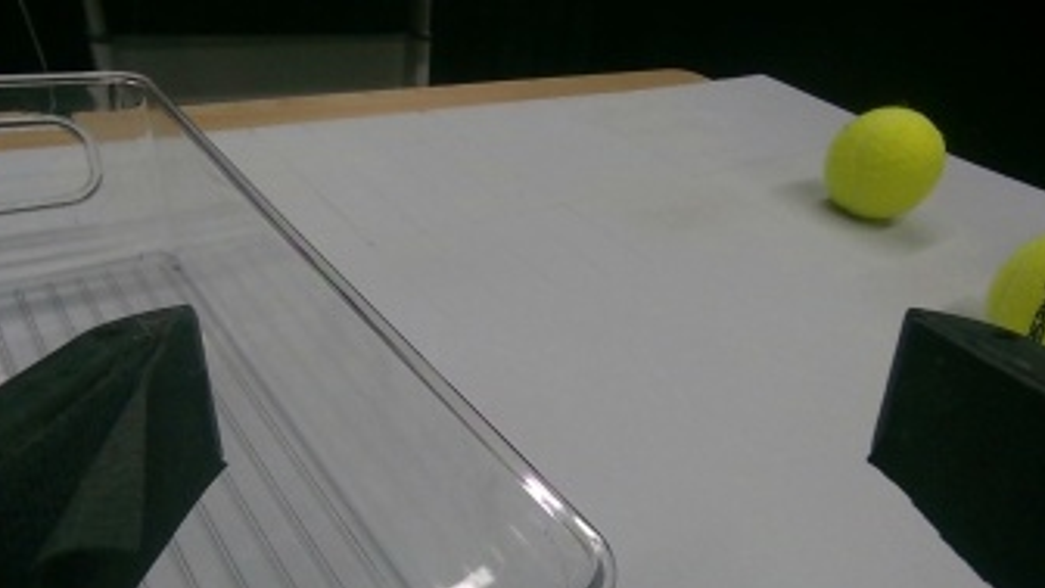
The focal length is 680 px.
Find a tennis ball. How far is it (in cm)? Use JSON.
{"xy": [884, 163], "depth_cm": 39.6}
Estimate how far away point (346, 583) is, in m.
0.18
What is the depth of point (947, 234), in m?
0.44
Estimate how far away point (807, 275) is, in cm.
36.3
